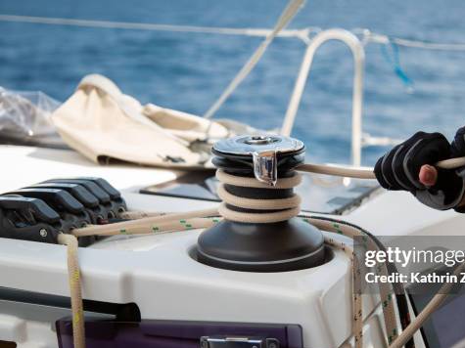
The black winch drum at (260, 236) and the blue rope tie at (396, 65) sit about 1.3 meters from each other.
